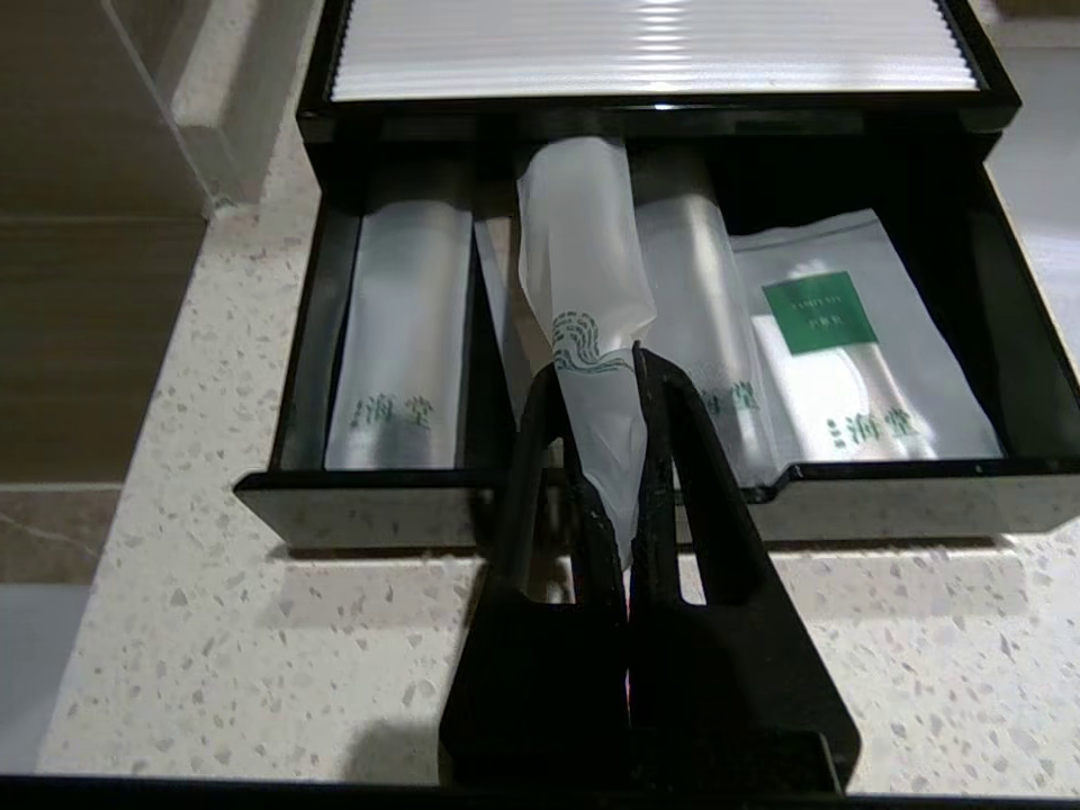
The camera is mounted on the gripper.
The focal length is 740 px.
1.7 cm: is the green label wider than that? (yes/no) Yes.
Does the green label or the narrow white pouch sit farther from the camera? The green label.
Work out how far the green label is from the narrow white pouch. ~10.7 cm.
